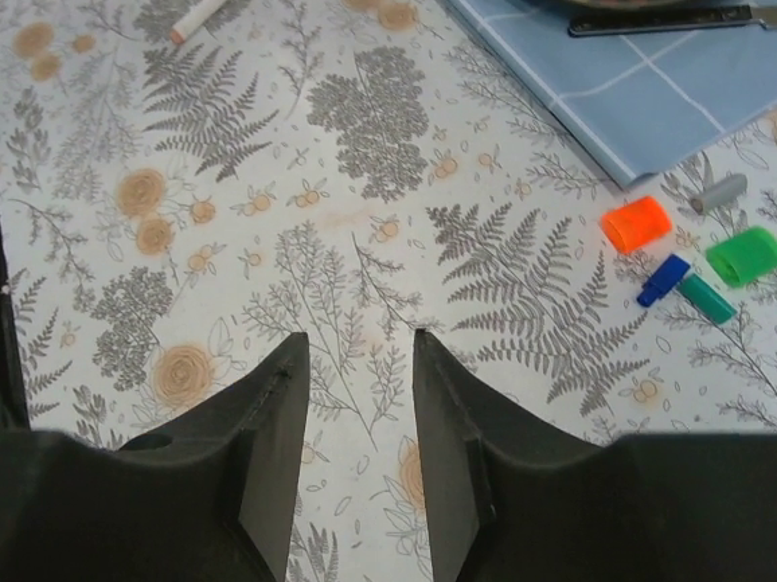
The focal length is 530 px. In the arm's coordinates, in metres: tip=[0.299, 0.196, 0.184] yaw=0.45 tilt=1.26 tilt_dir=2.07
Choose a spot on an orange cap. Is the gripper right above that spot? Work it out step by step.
Orange cap: pixel (632, 225)
Spot straight below the gripper: (410, 420)
Gap right in the image ≈ 0.135 m
Gap up in the image ≈ 0.107 m
Image right, in the arm's axes = (cos(yaw), sin(yaw)) = (cos(0.45), sin(0.45)) = (0.900, 0.435)
Image up, in the arm's axes = (-sin(yaw), cos(yaw)) = (-0.435, 0.900)
Move = gap right × image right + gap up × image up = 0.135 × (0.900, 0.435) + 0.107 × (-0.435, 0.900) = (0.075, 0.155) m
New position = tip + move = (0.299, 0.196) + (0.075, 0.155) = (0.374, 0.351) m
Length of the move = √(0.075² + 0.155²) = 0.172 m
Lined up (within 0.02 m)? 0.172 ≥ 0.02, so no
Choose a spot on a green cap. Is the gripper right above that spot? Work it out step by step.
Green cap: pixel (749, 254)
Spot straight below the gripper: (410, 420)
Gap right in the image ≈ 0.193 m
Gap up in the image ≈ 0.084 m
Image right, in the arm's axes = (cos(yaw), sin(yaw)) = (cos(0.45), sin(0.45)) = (0.900, 0.435)
Image up, in the arm's axes = (-sin(yaw), cos(yaw)) = (-0.435, 0.900)
Move = gap right × image right + gap up × image up = 0.193 × (0.900, 0.435) + 0.084 × (-0.435, 0.900) = (0.137, 0.160) m
New position = tip + move = (0.299, 0.196) + (0.137, 0.160) = (0.436, 0.356) m
Length of the move = √(0.137² + 0.160²) = 0.211 m
Lined up (within 0.02 m)? 0.211 ≥ 0.02, so no
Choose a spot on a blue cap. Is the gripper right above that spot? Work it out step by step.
Blue cap: pixel (675, 268)
Spot straight below the gripper: (410, 420)
Gap right in the image ≈ 0.154 m
Gap up in the image ≈ 0.079 m
Image right, in the arm's axes = (cos(yaw), sin(yaw)) = (cos(0.45), sin(0.45)) = (0.900, 0.435)
Image up, in the arm's axes = (-sin(yaw), cos(yaw)) = (-0.435, 0.900)
Move = gap right × image right + gap up × image up = 0.154 × (0.900, 0.435) + 0.079 × (-0.435, 0.900) = (0.104, 0.138) m
New position = tip + move = (0.299, 0.196) + (0.104, 0.138) = (0.403, 0.334) m
Length of the move = √(0.104² + 0.138²) = 0.173 m
Lined up (within 0.02 m)? 0.173 ≥ 0.02, so no
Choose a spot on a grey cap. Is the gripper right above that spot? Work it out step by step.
Grey cap: pixel (731, 187)
Spot straight below the gripper: (410, 420)
Gap right in the image ≈ 0.195 m
Gap up in the image ≈ 0.129 m
Image right, in the arm's axes = (cos(yaw), sin(yaw)) = (cos(0.45), sin(0.45)) = (0.900, 0.435)
Image up, in the arm's axes = (-sin(yaw), cos(yaw)) = (-0.435, 0.900)
Move = gap right × image right + gap up × image up = 0.195 × (0.900, 0.435) + 0.129 × (-0.435, 0.900) = (0.119, 0.201) m
New position = tip + move = (0.299, 0.196) + (0.119, 0.201) = (0.418, 0.397) m
Length of the move = √(0.119² + 0.201²) = 0.234 m
Lined up (within 0.02 m)? 0.234 ≥ 0.02, so no
